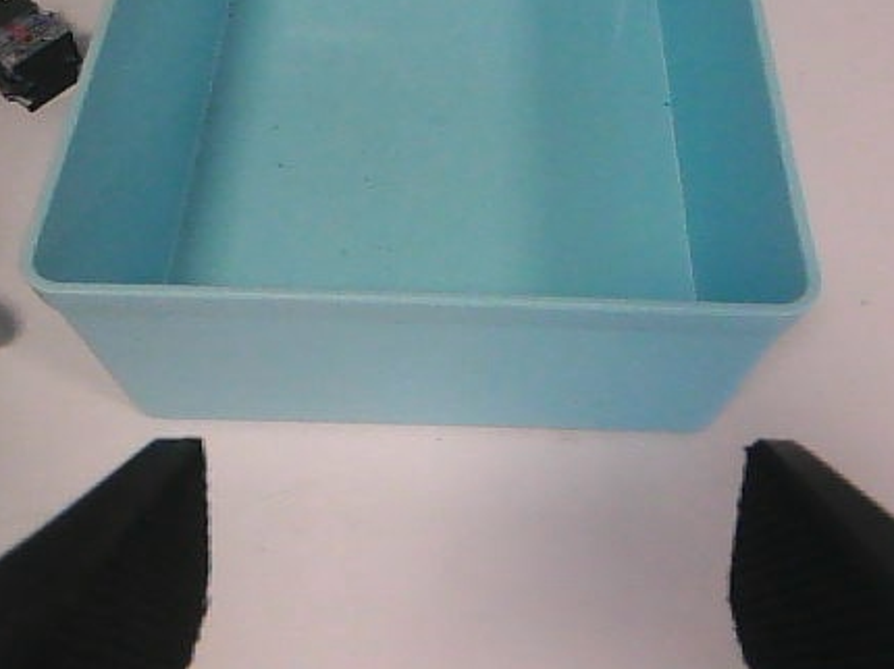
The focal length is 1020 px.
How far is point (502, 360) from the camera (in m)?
0.330
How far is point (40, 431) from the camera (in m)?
0.379
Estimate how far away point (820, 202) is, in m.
0.452
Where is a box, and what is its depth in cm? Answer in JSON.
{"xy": [425, 150], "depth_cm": 45.7}
